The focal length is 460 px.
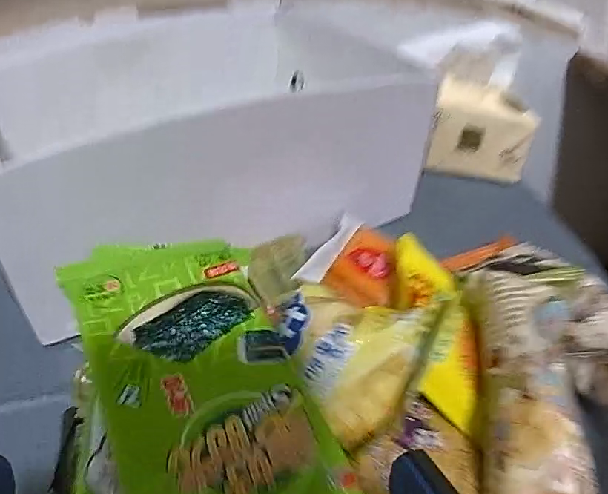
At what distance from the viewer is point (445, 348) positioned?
0.211m

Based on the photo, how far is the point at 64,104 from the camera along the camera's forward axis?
12.94 inches

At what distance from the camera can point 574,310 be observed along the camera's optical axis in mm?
220

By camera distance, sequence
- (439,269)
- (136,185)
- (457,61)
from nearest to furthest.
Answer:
(136,185) < (439,269) < (457,61)

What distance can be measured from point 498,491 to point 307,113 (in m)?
0.197

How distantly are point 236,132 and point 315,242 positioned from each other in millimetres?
108

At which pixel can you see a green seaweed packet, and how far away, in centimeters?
(214, 425), 13.2 centimeters

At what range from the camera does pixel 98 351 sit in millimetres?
142

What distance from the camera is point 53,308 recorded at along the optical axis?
0.681 feet

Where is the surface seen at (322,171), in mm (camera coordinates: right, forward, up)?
(12, 259, 43)

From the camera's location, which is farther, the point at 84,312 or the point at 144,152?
the point at 144,152

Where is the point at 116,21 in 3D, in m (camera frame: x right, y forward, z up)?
(-0.157, 0.359, 0.215)

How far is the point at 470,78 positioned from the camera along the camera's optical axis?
376mm

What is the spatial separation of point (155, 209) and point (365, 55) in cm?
21.3

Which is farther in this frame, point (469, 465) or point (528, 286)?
point (528, 286)

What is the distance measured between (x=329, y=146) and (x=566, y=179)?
681mm

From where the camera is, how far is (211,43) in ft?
1.235

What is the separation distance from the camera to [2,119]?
0.302 meters
